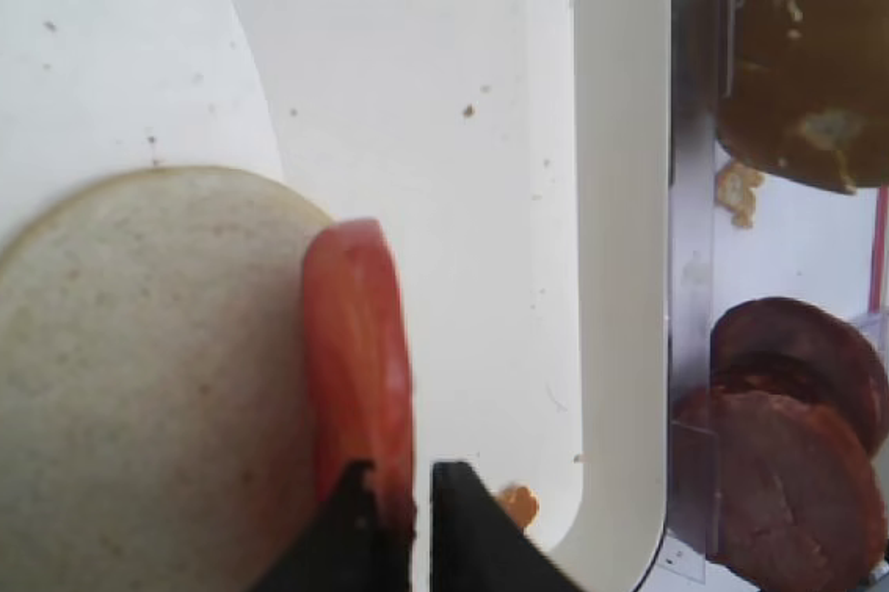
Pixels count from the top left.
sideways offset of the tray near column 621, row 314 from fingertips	Right 6.1 centimetres
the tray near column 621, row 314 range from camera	21.8 centimetres
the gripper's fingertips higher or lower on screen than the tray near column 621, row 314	Lower
